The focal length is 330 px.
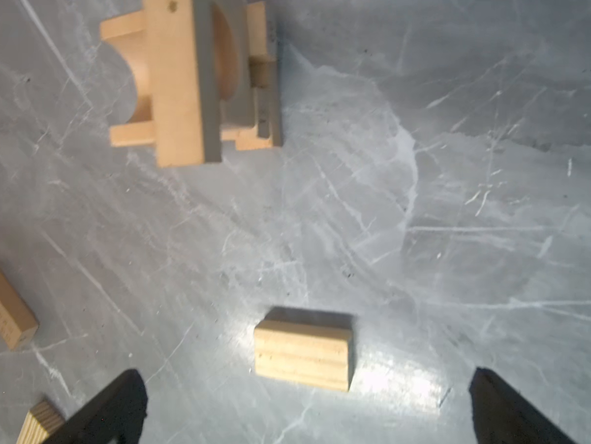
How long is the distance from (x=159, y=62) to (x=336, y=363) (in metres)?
0.170

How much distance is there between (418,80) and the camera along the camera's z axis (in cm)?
16.9

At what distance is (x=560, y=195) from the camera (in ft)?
0.509

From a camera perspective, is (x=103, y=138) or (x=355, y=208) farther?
(x=103, y=138)

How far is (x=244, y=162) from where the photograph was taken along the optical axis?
213 mm

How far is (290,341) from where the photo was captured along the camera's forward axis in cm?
20.4

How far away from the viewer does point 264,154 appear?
0.207m

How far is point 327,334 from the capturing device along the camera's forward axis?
7.88 inches

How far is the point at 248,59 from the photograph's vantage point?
17.5 cm

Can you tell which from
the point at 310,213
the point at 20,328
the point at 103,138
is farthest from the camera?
the point at 20,328

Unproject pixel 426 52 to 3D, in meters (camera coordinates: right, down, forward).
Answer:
(0.069, -0.083, 0.165)

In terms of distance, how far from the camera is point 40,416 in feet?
1.018

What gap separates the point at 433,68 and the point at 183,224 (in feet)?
0.599

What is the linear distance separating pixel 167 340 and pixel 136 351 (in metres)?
0.034

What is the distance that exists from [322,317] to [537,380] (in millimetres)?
116

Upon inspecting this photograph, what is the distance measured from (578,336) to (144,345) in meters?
0.278

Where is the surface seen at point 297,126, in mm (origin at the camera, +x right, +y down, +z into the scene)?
(2, -54, 196)

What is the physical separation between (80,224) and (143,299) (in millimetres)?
79

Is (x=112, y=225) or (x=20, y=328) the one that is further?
(x=20, y=328)

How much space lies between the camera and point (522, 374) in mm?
174

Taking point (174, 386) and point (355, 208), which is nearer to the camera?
point (355, 208)

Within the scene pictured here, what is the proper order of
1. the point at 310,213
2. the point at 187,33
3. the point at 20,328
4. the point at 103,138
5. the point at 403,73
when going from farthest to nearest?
the point at 20,328
the point at 103,138
the point at 310,213
the point at 403,73
the point at 187,33

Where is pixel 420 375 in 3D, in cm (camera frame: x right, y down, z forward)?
(7.2, 8.1, 19.3)
